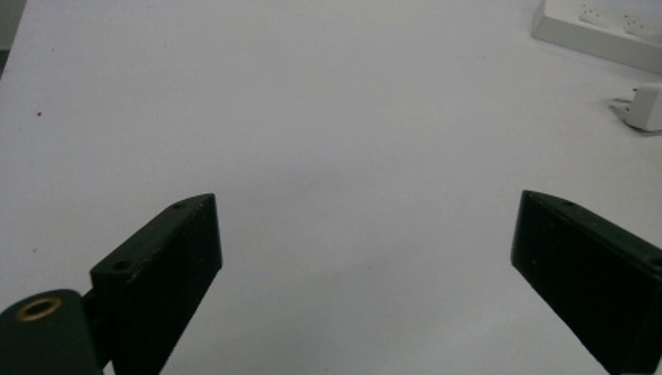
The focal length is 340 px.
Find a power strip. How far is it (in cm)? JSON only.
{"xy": [603, 32], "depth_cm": 34.0}
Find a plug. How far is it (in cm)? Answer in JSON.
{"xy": [642, 108], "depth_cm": 26.1}
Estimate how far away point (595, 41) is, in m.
0.35
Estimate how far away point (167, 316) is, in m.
0.07
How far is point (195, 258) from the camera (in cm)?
8.3
